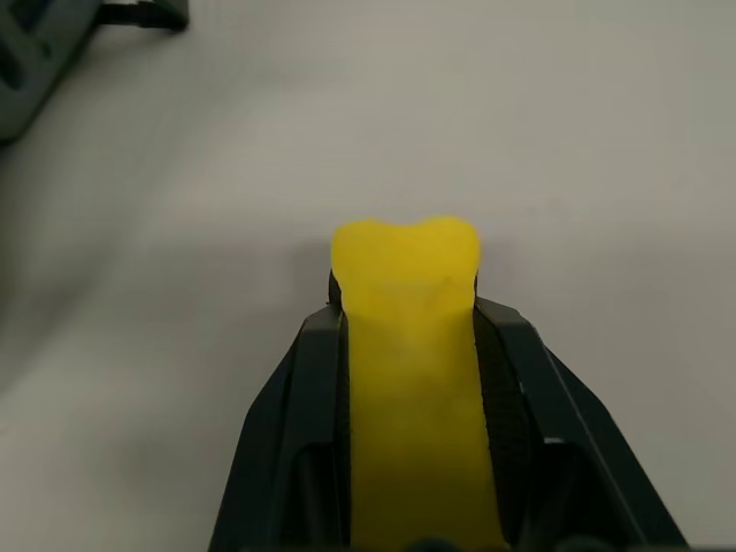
Input: Give the depth of the eraser near [405, 259] relative to the camera. Tell me briefly.
Output: 10.1 cm or so.
Input: distance from the spot at [432, 322] to the eraser near [405, 259]? Tell me briefly.
Output: Best guess: 1.7 cm.
Input: The spot at [472, 357] — depth? Tell me briefly.
Output: The camera is 8.6 cm from the spot at [472, 357].
Input: Looking at this photo, what's the depth of the spot at [349, 252]? Tell me briefly.
Output: Around 10.0 cm.
